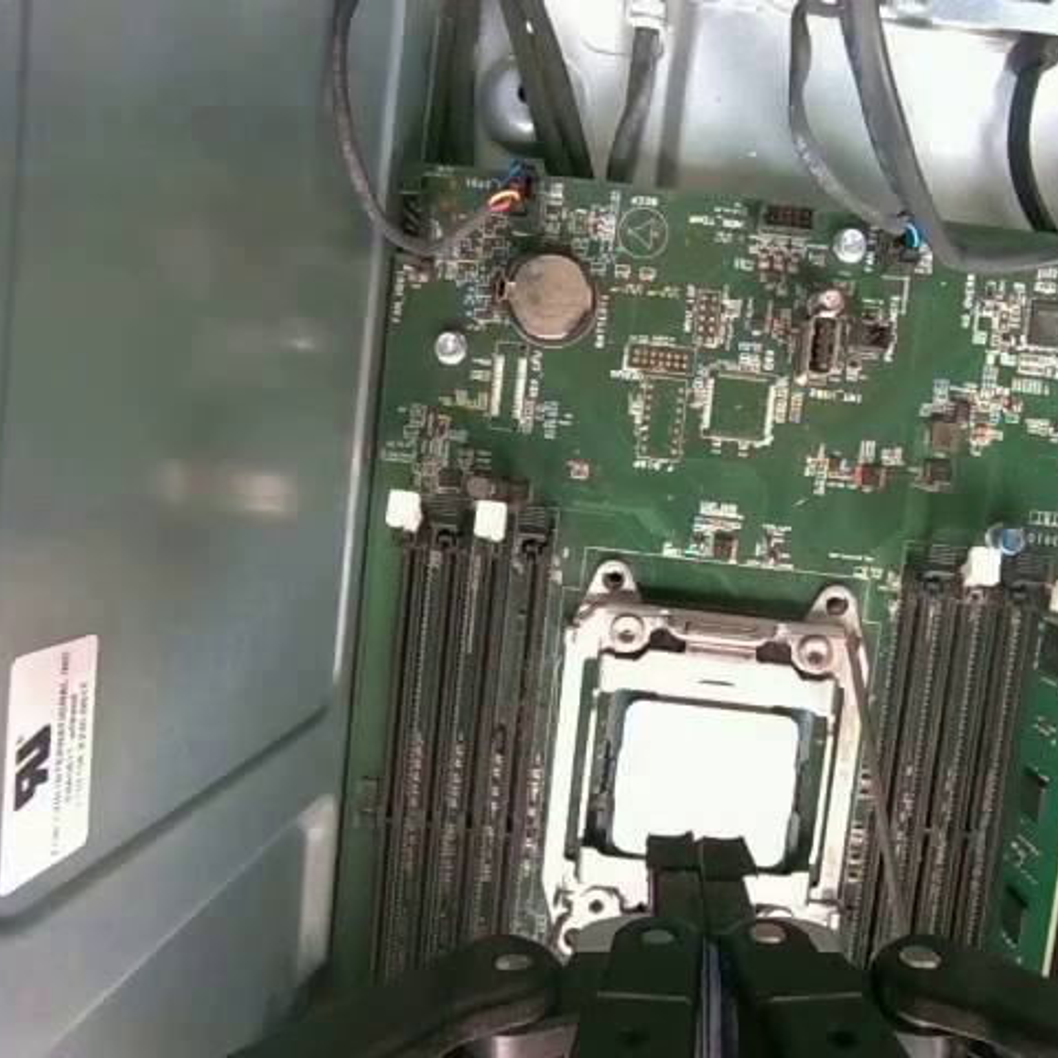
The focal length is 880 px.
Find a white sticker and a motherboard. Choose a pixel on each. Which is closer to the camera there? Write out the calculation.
White sticker: pixel (49, 682), depth ~ 11.1 cm
Motherboard: pixel (770, 516), depth ~ 22.0 cm
Comparison: 11.1 < 22.0
Closer to the camera: white sticker
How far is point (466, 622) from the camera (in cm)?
21.9
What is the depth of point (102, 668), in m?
0.12
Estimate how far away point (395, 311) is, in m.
0.22
